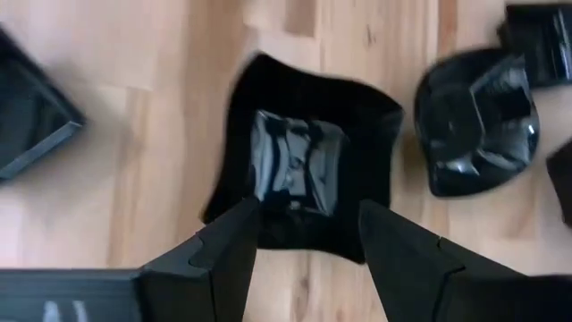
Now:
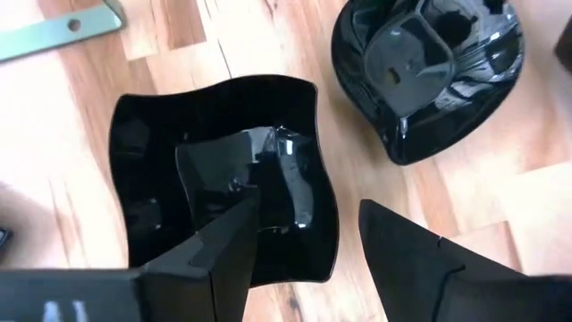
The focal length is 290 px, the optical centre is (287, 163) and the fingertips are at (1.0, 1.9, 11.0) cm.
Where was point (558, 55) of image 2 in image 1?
[547, 166]
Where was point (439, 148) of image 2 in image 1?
[461, 193]
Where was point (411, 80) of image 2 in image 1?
[455, 136]
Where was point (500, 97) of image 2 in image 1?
[507, 176]
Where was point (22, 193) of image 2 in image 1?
[103, 94]
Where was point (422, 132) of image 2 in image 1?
[450, 177]
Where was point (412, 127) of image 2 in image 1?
[445, 170]
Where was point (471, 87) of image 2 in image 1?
[491, 158]
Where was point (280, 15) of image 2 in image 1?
[375, 48]
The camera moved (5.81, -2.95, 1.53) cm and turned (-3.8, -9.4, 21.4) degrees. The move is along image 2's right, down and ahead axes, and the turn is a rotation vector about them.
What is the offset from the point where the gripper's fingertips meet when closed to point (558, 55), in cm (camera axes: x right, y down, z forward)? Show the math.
In image 1: (547, 166)
Lens distortion: small
Corrected for the turn = (547, 166) rotated by (3.8, 9.4, -21.4) degrees = (627, 21)
Shift in x = 627 - 558 = 69 px
Pixels from centre = 627 - 287 = 340 px
Depth = (focal length * move right - pixels from centre * move ahead) / shift = (290 * 5.81 - 340 * 1.53) / 69 = (1684.9 - 520.2) / 69 = 1164.7 / 69 = 16.9 cm
Right of the camera: about 15.9 cm
Down from the camera: about -6.4 cm
Offset = (right, down, depth) - fingertips = (15.9, -6.4, 16.9) - (1.0, 1.9, 11.0) = (14.9, -8.3, 5.9) cm
Would closing now pinch that exact spot? no
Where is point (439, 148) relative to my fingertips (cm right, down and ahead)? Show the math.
In image 1: (461, 193)
Lens distortion: small
Corrected for the turn = (461, 193) rotated by (3.8, 9.4, -21.4) degrees = (528, 93)
Shift in x = 528 - 439 = 89 px
Pixels from centre = 528 - 287 = 241 px
Depth = (focal length * move right - pixels from centre * move ahead) / shift = (290 * 5.81 - 241 * 1.53) / 89 = (1684.9 - 368.73) / 89 = 1316.17 / 89 = 14.8 cm
Right of the camera = (x - centre x) * depth / focal length = (439 - 287) * 14.8 / 290 = 7.8 cm
Down from the camera = (y - centre y) * depth / focal length = (148 - 163) * 14.8 / 290 = -0.8 cm
Offset = (right, down, depth) - fingertips = (7.8, -0.8, 14.8) - (1.0, 1.9, 11.0) = (6.8, -2.7, 3.8) cm
Would closing now pinch that exact spot? no
